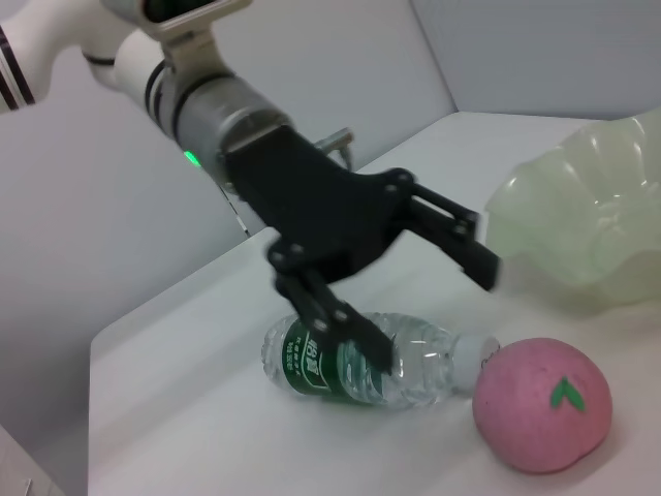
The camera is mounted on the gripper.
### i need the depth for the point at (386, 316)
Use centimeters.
41.1 centimeters

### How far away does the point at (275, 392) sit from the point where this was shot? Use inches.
19.6 inches

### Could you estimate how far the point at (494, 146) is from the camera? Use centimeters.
72.7 centimeters

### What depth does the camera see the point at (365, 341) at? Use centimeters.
27.7 centimeters

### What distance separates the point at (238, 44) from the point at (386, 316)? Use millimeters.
526 millimeters

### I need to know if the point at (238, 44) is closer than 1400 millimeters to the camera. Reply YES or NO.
YES

